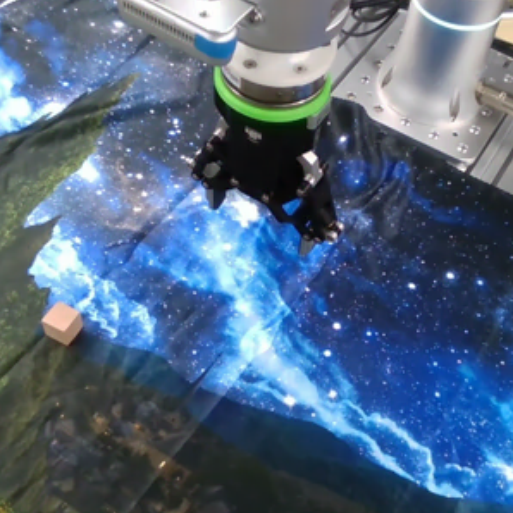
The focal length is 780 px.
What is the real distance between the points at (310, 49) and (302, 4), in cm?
3.9
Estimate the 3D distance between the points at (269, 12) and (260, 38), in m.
0.022
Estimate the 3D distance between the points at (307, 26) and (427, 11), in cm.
56.0
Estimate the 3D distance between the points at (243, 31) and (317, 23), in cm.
4.9
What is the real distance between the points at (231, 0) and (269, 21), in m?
0.028
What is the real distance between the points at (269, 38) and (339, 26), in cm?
5.4
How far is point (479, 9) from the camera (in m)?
0.996
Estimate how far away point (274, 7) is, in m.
0.493
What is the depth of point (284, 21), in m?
0.502
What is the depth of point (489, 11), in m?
1.004
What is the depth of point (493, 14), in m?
1.013
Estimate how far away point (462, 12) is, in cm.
99.9
